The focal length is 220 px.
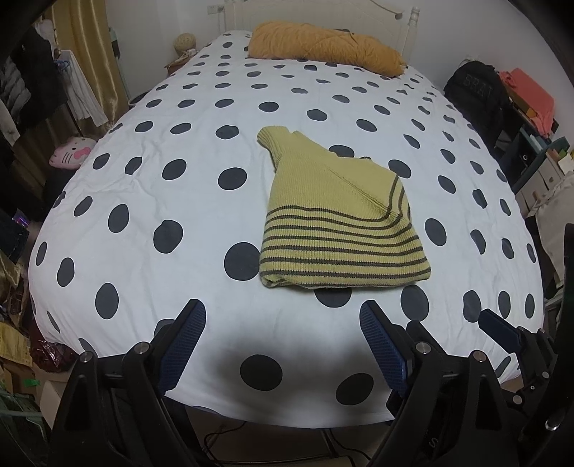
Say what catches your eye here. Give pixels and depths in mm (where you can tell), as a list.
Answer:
- orange quilt (322, 47)
- black backpack (473, 90)
- white polka-dot bed (179, 201): 384 mm
- pink plush (71, 153)

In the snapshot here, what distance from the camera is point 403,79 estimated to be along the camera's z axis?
2.816ft

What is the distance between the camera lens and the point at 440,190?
431 millimetres

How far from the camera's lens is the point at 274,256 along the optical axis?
29.4 cm

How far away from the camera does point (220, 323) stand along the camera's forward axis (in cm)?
28.7

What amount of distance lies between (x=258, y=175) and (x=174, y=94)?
594mm

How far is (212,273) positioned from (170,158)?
1.025 ft

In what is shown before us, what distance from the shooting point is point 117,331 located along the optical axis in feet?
0.860

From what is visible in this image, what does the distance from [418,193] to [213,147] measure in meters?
0.477

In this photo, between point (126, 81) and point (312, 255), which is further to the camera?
point (126, 81)

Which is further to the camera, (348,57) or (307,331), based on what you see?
(348,57)

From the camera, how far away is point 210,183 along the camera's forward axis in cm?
40.8

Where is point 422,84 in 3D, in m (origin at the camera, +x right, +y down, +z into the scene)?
(0.808, -0.904, 0.852)

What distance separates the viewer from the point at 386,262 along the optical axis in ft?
0.964

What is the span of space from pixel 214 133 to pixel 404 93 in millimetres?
888

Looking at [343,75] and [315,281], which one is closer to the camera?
[315,281]

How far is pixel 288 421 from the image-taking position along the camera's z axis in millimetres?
234

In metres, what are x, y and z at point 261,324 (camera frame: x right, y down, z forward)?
(-0.031, 0.117, 0.290)
